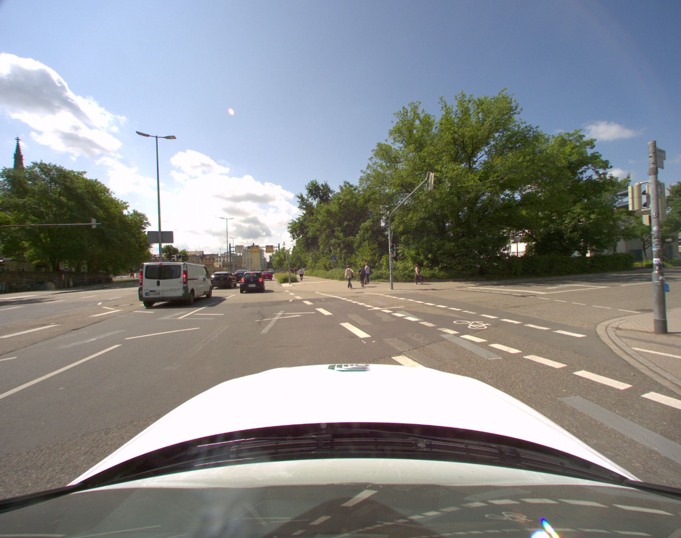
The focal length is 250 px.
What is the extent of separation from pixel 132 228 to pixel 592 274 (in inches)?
2657

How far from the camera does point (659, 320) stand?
6314 millimetres

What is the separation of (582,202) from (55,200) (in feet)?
213

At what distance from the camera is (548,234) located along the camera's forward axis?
27965 mm

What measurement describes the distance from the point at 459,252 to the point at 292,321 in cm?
1912

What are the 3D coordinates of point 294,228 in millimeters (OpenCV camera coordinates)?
(-9526, -7281, 47942)

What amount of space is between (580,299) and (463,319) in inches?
268

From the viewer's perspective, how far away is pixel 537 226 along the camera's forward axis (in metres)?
23.6

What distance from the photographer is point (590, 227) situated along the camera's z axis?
85.4 ft

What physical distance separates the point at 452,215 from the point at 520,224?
877 centimetres

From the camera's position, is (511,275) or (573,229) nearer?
(511,275)

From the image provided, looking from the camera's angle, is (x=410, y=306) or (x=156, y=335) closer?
(x=156, y=335)

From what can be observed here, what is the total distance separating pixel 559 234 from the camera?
27418 millimetres

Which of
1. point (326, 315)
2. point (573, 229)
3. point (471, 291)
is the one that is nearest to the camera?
point (326, 315)

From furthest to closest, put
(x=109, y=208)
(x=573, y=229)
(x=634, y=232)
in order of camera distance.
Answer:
(x=109, y=208)
(x=634, y=232)
(x=573, y=229)

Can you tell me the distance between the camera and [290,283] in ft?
89.4

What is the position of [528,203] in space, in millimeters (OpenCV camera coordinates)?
(15948, -5476, 22221)

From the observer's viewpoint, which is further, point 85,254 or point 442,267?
point 85,254

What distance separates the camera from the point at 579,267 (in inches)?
1049

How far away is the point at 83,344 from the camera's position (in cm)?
550

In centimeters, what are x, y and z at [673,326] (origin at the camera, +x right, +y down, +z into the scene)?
(732, 130, 568)

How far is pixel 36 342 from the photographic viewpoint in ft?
18.9

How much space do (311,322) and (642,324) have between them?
7.94 m
